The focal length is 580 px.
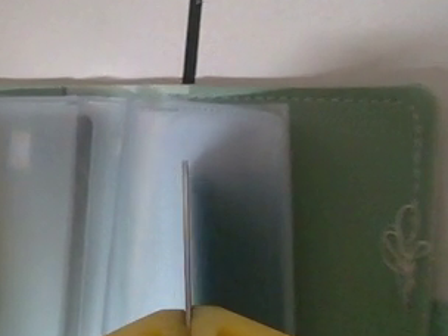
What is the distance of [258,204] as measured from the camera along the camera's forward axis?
0.128 meters

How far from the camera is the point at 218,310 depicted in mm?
91

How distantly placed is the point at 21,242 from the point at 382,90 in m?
0.109

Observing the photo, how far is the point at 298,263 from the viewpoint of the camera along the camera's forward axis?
0.130 m

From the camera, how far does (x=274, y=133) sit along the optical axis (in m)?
0.130

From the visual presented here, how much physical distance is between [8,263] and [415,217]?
0.379ft

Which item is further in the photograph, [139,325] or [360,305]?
[360,305]

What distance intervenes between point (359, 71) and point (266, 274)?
0.048 meters

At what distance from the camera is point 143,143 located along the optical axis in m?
0.144

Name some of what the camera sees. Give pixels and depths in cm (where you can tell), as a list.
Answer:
- clear sleeves [15, 211]
- card holder [354, 196]: 12.5 cm
- thin dark card [186, 240]

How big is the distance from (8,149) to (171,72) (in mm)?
60

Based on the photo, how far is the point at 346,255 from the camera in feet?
0.410

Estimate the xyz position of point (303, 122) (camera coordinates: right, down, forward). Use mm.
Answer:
(17, -10, 131)

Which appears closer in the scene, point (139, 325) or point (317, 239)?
point (139, 325)

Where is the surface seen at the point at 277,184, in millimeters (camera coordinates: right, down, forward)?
(11, 3, 127)

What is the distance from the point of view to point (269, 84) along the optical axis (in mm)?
136

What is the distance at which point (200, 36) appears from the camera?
146 mm

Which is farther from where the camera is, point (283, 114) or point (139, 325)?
point (283, 114)
